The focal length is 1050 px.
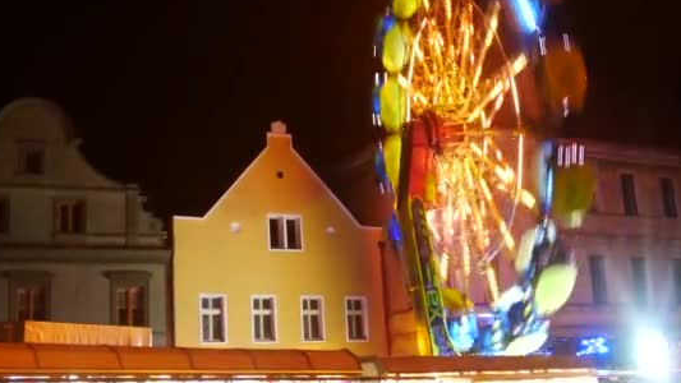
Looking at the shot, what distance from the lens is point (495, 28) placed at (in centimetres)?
2653

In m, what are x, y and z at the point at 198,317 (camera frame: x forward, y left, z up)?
(28.68, 3.88, -3.45)

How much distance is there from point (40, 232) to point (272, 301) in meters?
6.81

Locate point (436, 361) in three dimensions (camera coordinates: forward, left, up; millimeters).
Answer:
(19951, -1822, -3244)

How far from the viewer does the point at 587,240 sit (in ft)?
114

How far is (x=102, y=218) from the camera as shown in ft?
92.2

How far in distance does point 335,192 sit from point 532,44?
40.5 ft

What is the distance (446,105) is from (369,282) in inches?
290

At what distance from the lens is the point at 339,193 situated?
3563 cm

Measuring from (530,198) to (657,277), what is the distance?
12.5 m

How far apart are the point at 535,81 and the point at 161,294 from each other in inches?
447

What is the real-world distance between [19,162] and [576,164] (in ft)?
46.7

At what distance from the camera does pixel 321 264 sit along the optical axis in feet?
101

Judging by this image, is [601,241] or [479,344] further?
[601,241]

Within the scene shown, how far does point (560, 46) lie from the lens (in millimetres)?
25006

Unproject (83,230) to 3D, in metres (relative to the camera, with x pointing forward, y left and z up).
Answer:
(27.81, 6.83, -1.04)

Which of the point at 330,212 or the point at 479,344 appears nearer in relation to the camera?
the point at 479,344

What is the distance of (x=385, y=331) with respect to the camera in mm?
31383

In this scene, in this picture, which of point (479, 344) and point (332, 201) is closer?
point (479, 344)

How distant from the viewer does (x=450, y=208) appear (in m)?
27.5

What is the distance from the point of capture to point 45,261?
88.7 ft
